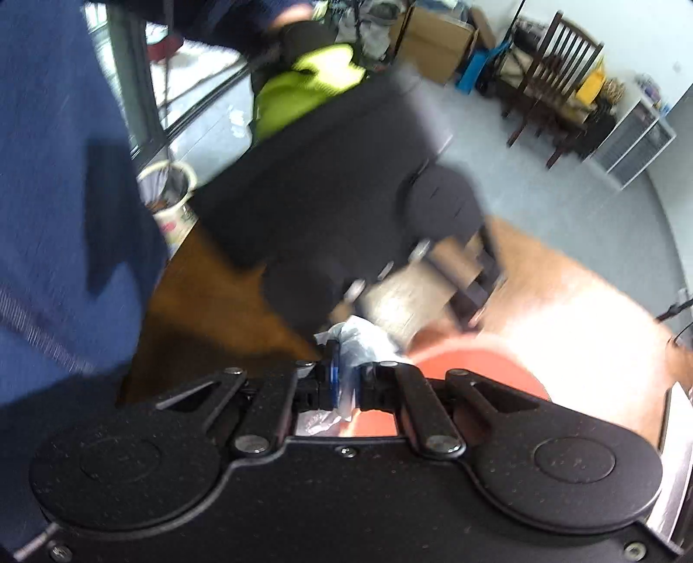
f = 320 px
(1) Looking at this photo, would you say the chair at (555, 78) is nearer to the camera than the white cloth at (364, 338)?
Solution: No
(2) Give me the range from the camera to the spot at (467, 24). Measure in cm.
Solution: 154.7 centimeters
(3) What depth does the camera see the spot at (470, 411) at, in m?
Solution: 0.072 meters
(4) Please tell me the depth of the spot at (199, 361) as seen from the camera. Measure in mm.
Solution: 270 millimeters
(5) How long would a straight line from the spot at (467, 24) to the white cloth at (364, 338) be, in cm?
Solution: 235.1 centimeters
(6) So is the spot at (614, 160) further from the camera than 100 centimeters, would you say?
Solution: Yes
